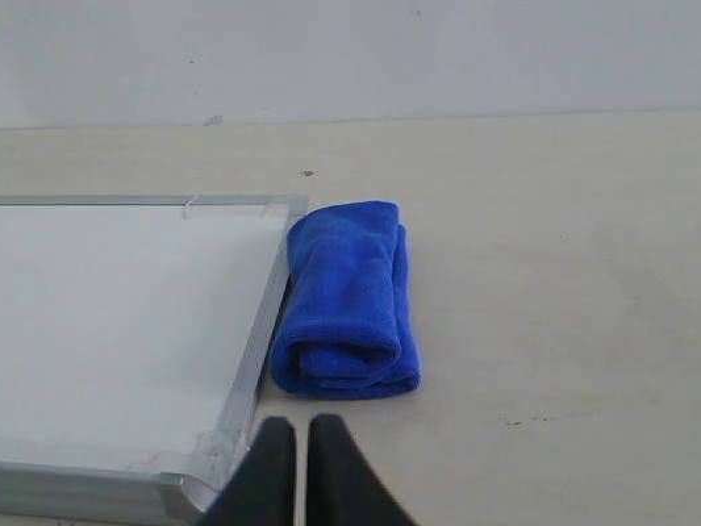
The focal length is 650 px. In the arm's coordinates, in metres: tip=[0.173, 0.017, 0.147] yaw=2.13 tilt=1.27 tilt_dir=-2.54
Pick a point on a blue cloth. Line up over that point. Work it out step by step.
Blue cloth: at (347, 296)
Spot straight below the gripper: below the image
Gap right in the image ≈ 0.012 m
Gap up in the image ≈ 0.205 m
Image right, in the arm's axes = (cos(yaw), sin(yaw)) = (cos(2.13), sin(2.13)) = (-0.531, 0.848)
Image up, in the arm's axes = (-sin(yaw), cos(yaw)) = (-0.848, -0.531)
Move = gap right · image right + gap up · image up = 0.012 · (-0.531, 0.848) + 0.205 · (-0.848, -0.531) = (-0.180, -0.099) m
New position = tip + move = (0.173, 0.017) + (-0.180, -0.099) = (-0.007, -0.082) m
Distance to move = √((-0.180)² + (-0.099)²) = 0.205 m
Lined up already (within 0.02 m)? 0.205 ≥ 0.02, so no
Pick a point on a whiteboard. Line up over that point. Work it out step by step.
Whiteboard: at (72, 317)
Spot straight below the gripper: below the image
Gap right in the image ≈ -0.167 m
Gap up in the image ≈ 0.248 m
Image right, in the arm's axes = (cos(yaw), sin(yaw)) = (cos(2.13), sin(2.13)) = (-0.531, 0.848)
Image up, in the arm's axes = (-sin(yaw), cos(yaw)) = (-0.848, -0.531)
Move = gap right · image right + gap up · image up = -0.167 · (-0.531, 0.848) + 0.248 · (-0.848, -0.531) = (-0.122, -0.273) m
New position = tip + move = (0.173, 0.017) + (-0.122, -0.273) = (0.051, -0.256) m
Distance to move = √((-0.122)² + (-0.273)²) = 0.299 m
Lined up already (within 0.02 m)? 0.299 ≥ 0.02, so no
